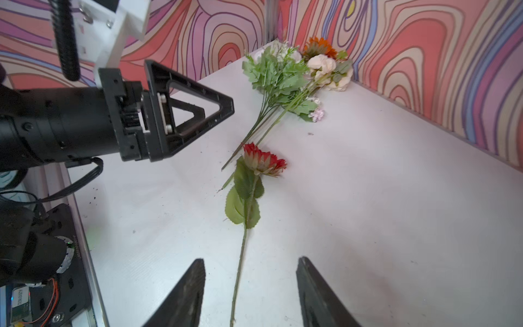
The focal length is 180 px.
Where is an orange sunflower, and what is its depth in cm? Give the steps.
Pixel: (316, 47)
Edges: (303, 49), (332, 47)
Span in pixels = √((332 − 303)² + (49 − 47)²) = 29 px
Physical span ≈ 7.7 cm
Distance from the camera = focal length × physical span / span in pixels = 180 × 7.7 / 29 = 47.8 cm
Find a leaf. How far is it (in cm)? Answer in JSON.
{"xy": [235, 209], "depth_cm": 31.6}
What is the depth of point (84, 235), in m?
0.34
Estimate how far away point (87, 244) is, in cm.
32.7
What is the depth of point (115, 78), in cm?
13.3
